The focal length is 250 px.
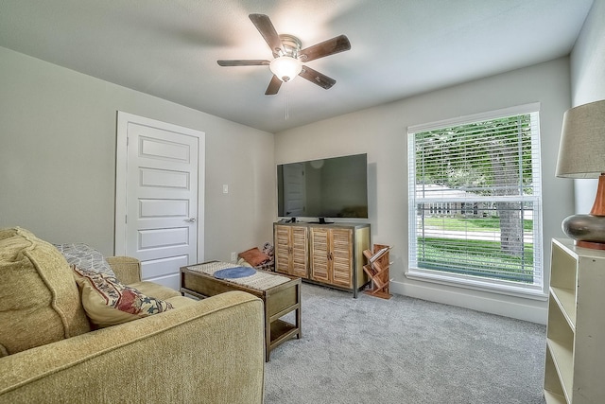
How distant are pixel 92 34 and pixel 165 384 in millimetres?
2391

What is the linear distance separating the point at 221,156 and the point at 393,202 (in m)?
2.42

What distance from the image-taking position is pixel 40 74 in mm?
2199

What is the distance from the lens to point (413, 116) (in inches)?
116

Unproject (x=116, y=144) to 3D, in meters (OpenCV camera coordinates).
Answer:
(-1.94, -0.60, 2.63)

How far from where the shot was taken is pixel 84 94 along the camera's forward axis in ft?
8.00

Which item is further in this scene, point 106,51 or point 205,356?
point 106,51

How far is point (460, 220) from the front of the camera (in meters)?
2.70

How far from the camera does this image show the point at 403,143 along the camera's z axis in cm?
304

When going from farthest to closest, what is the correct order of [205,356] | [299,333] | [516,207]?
[516,207] > [299,333] > [205,356]

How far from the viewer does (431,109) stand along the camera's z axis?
283cm

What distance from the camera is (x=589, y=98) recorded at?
68.3 inches

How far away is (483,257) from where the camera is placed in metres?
2.57

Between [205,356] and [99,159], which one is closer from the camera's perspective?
[205,356]

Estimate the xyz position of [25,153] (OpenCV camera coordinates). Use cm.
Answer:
(-235, -41, 214)

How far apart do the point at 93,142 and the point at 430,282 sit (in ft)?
12.6

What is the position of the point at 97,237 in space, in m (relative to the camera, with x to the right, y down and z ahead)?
(-2.04, 0.35, 2.52)

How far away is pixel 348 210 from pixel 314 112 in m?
1.41

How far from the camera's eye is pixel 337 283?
10.1 ft

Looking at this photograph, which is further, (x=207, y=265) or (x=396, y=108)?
(x=396, y=108)

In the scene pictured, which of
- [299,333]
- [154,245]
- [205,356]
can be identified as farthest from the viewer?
[154,245]

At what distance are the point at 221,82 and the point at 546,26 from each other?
267 cm

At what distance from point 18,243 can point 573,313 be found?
2.15 metres
